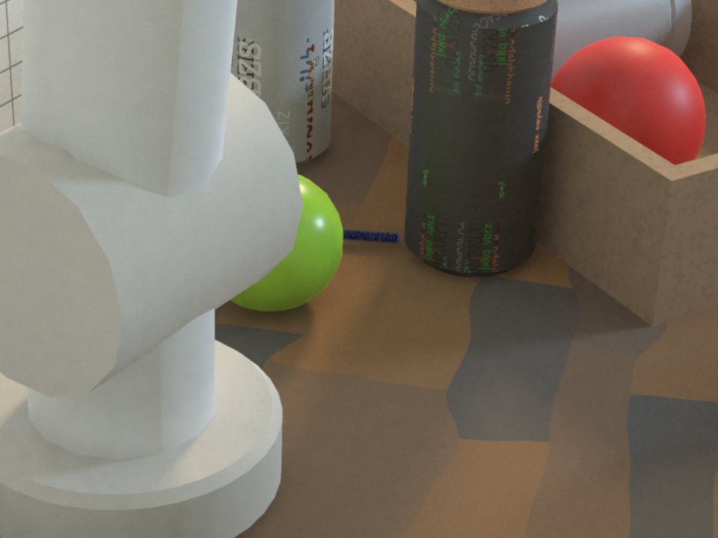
the point at (528, 128) vs the point at (2, 225), which is further away
the point at (528, 128)
Compare the depth of the point at (499, 192) and the point at (223, 39). Which is farther?
the point at (499, 192)
How far away does the point at (31, 410) sit from the point where this was shot? No need to be exact.
29 in
what depth is the point at (490, 233) at
No need to be exact.
35 in
what depth is the point at (146, 302) at
No need to be exact.
26 in
